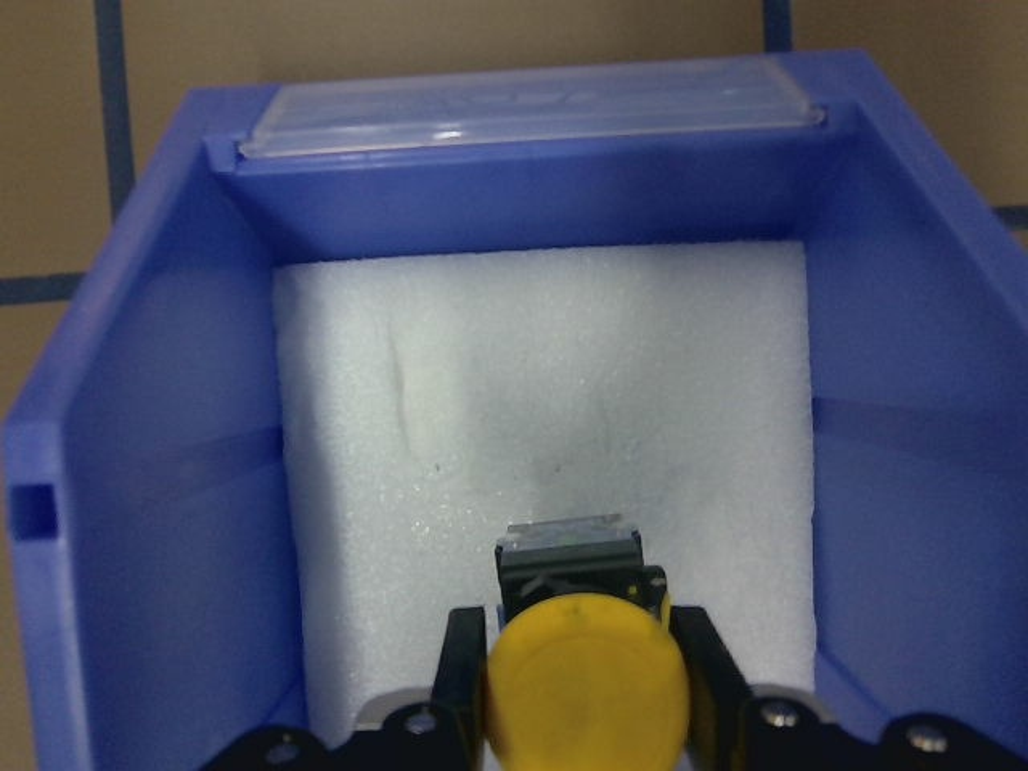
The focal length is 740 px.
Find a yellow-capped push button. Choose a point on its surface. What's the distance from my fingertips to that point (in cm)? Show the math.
Where the fingertips would meet: pixel (575, 654), depth ~ 16.0 cm
Yellow-capped push button: pixel (587, 691), depth ~ 12.5 cm
Forward = object depth - fingertip depth = 12.5 - 16.0 = -3.5 cm
Right of the fingertips ~ -0.1 cm
Down from the fingertips ~ -0.7 cm
Distance = sqrt(forward**2 + right**2 + down**2) = sqrt((-3.5)**2 + (-0.1)**2 + (-0.7)**2) = 3.6 cm
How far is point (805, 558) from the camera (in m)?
0.242
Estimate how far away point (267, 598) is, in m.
0.225
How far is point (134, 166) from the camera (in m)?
0.261
